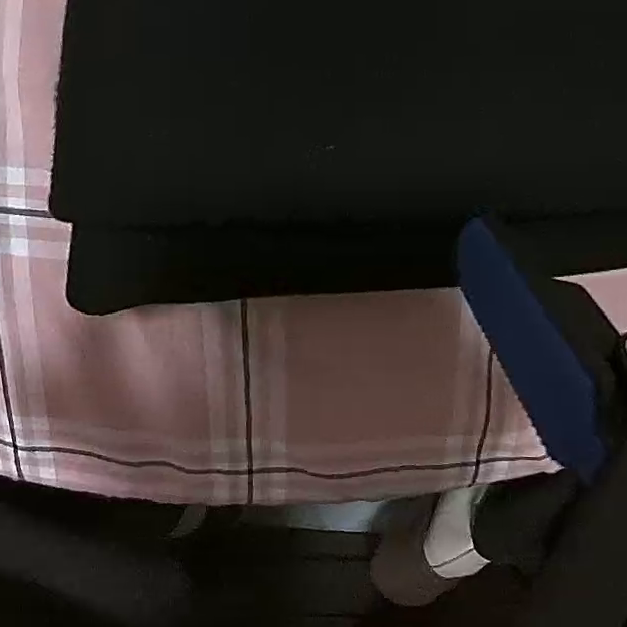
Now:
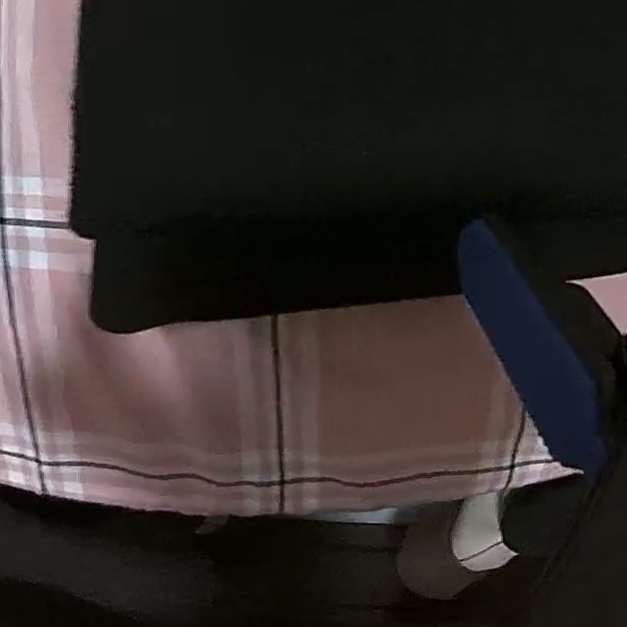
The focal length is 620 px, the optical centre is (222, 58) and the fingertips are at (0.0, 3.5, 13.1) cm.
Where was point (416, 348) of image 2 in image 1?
[383, 340]
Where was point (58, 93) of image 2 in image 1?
[44, 87]
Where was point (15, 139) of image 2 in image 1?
[1, 131]
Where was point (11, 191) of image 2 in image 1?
out of view
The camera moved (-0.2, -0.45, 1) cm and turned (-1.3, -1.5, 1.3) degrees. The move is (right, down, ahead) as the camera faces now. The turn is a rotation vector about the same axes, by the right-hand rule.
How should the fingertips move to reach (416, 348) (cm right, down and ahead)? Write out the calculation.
Same point in image 1: (383, 340)
Lens distortion: too large to triangulate
Estimated depth ≈ 16.9 cm
Right of the camera ≈ 5.9 cm
Down from the camera ≈ 8.9 cm
Offset = (right, down, depth) − fingertips = (5.9, 8.9, 16.9) − (0.0, 3.5, 13.1) = (5.9, 5.4, 3.8) cm
Between the fingers? no
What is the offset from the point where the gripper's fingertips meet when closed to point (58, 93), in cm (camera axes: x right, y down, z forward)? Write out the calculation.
Same point in image 1: (44, 87)
Lens distortion: small
Corrected for the turn = (44, 87) rotated by (1.3, 1.5, -1.3) degrees = (62, 77)
Disparity in y = 77 − 93 = -16 px
Pixels from centre = 77 − 58 = 19 px
Depth = (focal length × move down − pixels from centre × move ahead) / disparity = (620 × (-0.45) − 19 × 1) / (-16) = (-279 − 19) / (-16) = -298 / (-16) = 18.6 cm
Right of the camera ≈ -5.1 cm
Down from the camera ≈ 1.1 cm
Offset = (right, down, depth) − fingertips = (-5.1, 1.1, 18.6) − (0.0, 3.5, 13.1) = (-5.1, -2.4, 5.5) cm
Between the fingers? no
